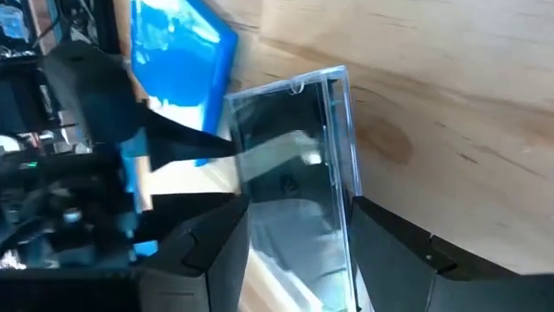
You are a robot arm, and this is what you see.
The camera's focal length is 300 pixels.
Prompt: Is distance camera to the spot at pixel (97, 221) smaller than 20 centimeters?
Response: yes

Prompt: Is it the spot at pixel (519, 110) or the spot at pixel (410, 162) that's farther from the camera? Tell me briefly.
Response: the spot at pixel (410, 162)

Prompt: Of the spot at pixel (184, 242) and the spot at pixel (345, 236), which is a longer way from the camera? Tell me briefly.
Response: That's the spot at pixel (345, 236).

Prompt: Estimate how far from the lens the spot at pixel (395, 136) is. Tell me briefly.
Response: The spot at pixel (395, 136) sits about 12.9 centimeters away.

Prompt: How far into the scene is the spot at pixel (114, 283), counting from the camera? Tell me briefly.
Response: 3.4 centimeters from the camera.

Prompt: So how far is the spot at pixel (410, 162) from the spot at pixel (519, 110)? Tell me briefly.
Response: ~4.2 centimeters

